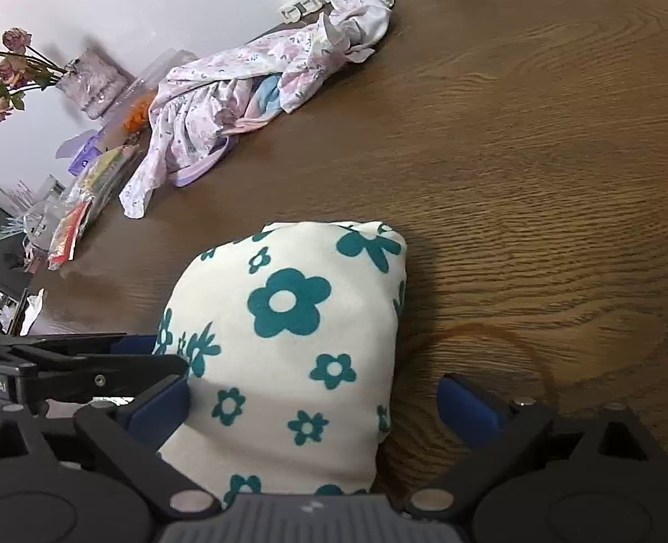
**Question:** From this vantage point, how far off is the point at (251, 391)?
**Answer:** ~128 mm

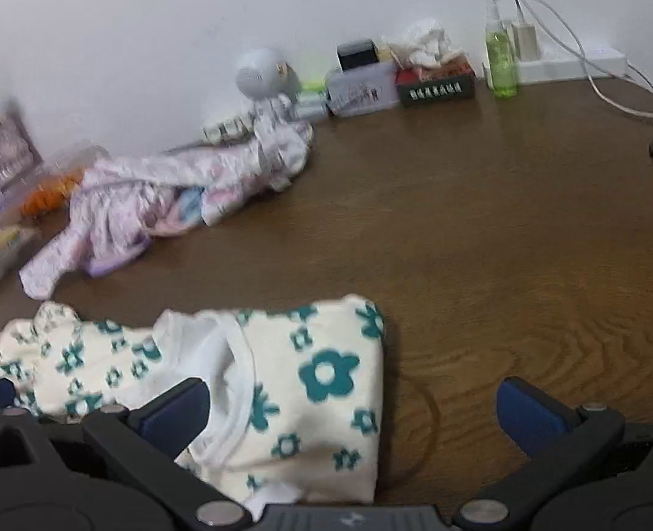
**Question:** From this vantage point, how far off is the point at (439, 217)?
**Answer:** ~364 mm

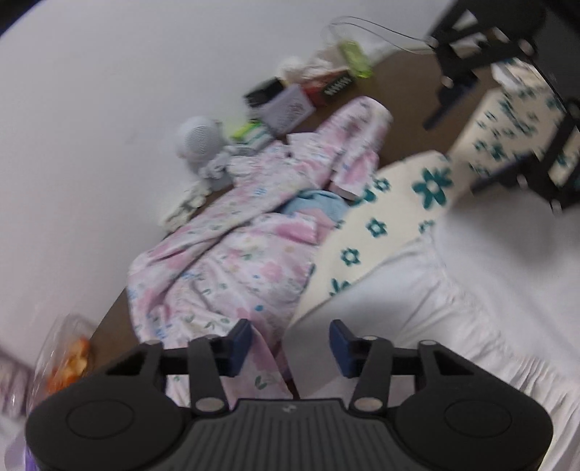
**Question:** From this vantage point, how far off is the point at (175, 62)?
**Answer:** ~354 mm

